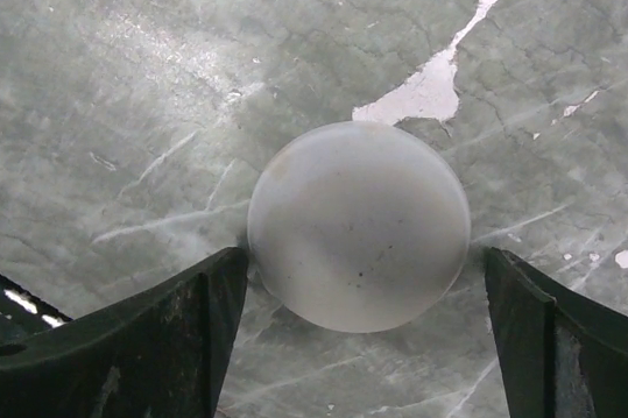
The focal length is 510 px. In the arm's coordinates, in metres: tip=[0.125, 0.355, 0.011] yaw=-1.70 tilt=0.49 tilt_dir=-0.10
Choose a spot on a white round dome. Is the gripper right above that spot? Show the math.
White round dome: at (360, 227)
Spot straight below the gripper: (365, 262)
Error right in the picture ≈ -0.002 m
Error up in the picture ≈ 0.013 m
Picture right, in the arm's axes = (cos(yaw), sin(yaw)) = (cos(-1.70), sin(-1.70)) = (-0.129, -0.992)
Picture up, in the arm's axes = (-sin(yaw), cos(yaw)) = (0.992, -0.129)
Move = error right · picture right + error up · picture up = -0.002 · (-0.129, -0.992) + 0.013 · (0.992, -0.129) = (0.013, 0.000) m
New position = tip + move = (0.125, 0.355) + (0.013, 0.000) = (0.138, 0.355) m
Distance to move = √(0.013² + 0.000²) = 0.013 m
Lined up (within 0.02 m)? 0.013 < 0.02, so yes
